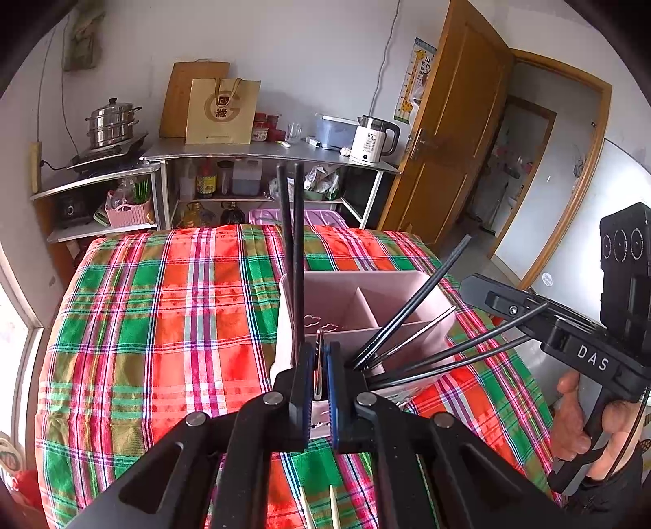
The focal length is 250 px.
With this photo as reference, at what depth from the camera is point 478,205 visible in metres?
3.03

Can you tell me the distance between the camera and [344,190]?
4.969 feet

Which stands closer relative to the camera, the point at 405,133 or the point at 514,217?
the point at 405,133

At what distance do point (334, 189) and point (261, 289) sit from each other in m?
1.25

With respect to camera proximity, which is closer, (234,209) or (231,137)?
(231,137)

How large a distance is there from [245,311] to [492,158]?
12.486 ft

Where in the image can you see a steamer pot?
(111, 121)

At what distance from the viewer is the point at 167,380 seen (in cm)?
22.4

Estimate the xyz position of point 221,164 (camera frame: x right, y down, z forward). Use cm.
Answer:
(-54.4, -64.7, 115.6)

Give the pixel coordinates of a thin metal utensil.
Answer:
[318,361]

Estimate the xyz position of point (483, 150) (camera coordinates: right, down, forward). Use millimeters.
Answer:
(1143, -956, 1313)

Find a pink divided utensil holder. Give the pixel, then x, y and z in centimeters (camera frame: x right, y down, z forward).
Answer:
(346, 301), at (2.2, 1.5, 22.8)

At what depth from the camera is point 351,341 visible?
194 mm

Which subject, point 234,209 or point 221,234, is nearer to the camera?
point 221,234

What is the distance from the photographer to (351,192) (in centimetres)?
146.4

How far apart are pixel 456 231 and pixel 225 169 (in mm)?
2683

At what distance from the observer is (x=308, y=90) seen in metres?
1.10

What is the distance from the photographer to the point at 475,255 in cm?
245.5

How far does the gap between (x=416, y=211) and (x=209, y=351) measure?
1491 mm

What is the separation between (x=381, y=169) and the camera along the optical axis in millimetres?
1099

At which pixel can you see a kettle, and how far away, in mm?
[372, 140], 999 mm
